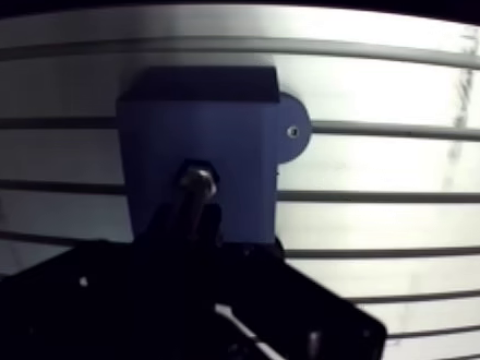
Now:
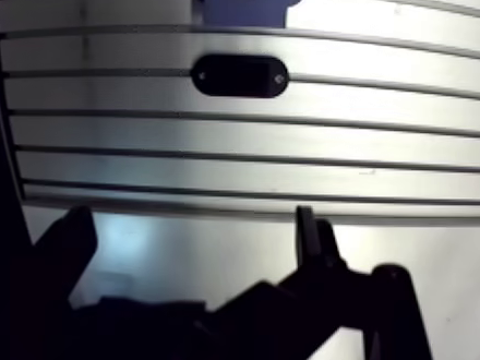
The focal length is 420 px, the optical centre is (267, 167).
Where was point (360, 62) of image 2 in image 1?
[391, 229]
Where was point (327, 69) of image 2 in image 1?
[342, 241]
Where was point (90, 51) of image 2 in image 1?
[2, 211]
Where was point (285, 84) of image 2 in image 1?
hidden
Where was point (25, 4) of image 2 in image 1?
out of view
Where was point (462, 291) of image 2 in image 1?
out of view
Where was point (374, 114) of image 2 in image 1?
[405, 286]
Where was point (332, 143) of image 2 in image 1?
hidden
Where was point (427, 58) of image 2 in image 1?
out of view
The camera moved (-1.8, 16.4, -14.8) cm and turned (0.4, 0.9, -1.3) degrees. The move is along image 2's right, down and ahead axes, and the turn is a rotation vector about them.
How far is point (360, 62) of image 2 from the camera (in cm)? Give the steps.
Match in image 1: (391, 229)
Lens distortion: too large to triangulate
Estimated depth ≈ 44.2 cm
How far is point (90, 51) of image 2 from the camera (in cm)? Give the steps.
Match in image 1: (2, 211)
Lens distortion: too large to triangulate
Estimated depth ≈ 43.1 cm
